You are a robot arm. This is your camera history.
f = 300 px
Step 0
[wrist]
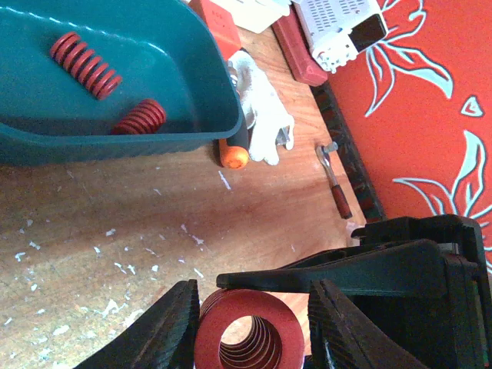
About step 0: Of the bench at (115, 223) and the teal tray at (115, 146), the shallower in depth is the teal tray.
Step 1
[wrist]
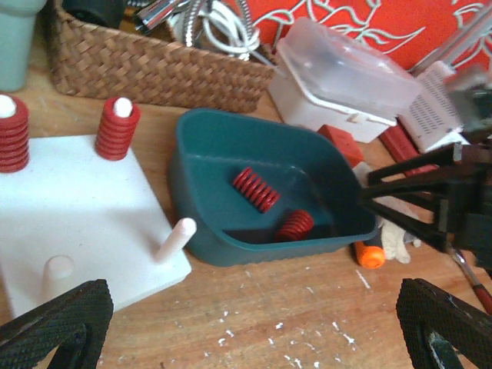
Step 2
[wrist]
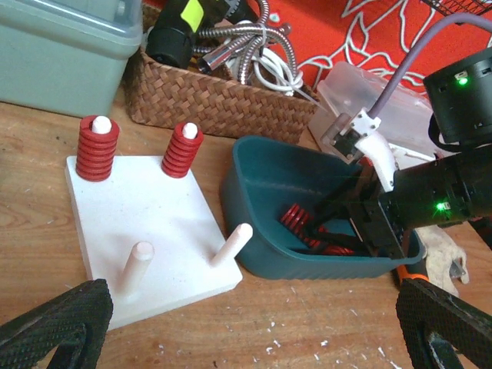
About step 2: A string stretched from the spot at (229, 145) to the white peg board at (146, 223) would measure 19.9 cm.
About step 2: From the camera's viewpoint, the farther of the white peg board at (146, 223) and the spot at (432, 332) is the white peg board at (146, 223).
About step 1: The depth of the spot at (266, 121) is 36.1 cm.
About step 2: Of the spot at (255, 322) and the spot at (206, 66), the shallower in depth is the spot at (255, 322).
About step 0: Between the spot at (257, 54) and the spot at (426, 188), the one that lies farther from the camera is the spot at (426, 188).
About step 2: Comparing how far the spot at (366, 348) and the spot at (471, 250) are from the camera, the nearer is the spot at (366, 348).
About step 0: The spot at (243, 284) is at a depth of 10.0 cm.
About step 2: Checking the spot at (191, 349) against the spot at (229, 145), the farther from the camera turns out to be the spot at (229, 145).
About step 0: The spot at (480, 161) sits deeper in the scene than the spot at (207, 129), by 23.4 cm.
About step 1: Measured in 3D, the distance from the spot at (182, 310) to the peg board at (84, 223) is 10.5 cm.
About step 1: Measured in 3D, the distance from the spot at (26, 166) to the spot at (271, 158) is 27.3 cm.
